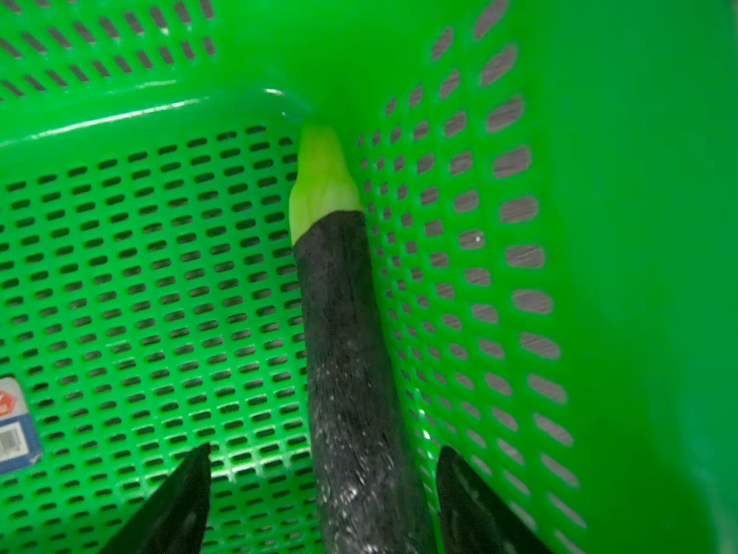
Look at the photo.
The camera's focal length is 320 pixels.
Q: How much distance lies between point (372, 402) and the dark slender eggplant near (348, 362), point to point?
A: Roughly 0.6 in.
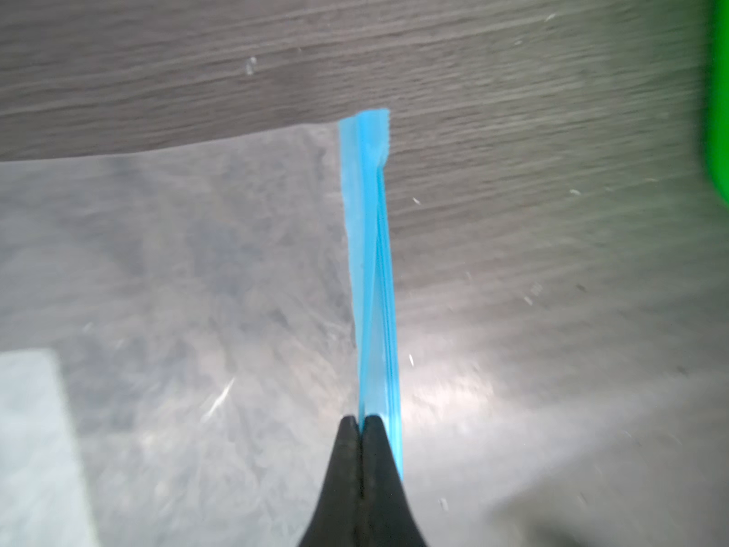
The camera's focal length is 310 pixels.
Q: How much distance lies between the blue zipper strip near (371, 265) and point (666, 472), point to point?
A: Roughly 6.7 in.
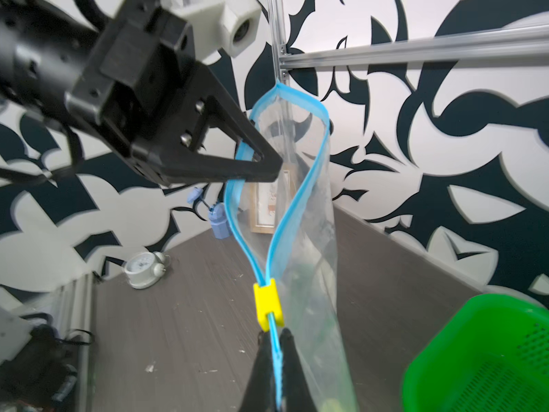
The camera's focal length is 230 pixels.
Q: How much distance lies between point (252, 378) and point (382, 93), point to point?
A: Roughly 23.0 in.
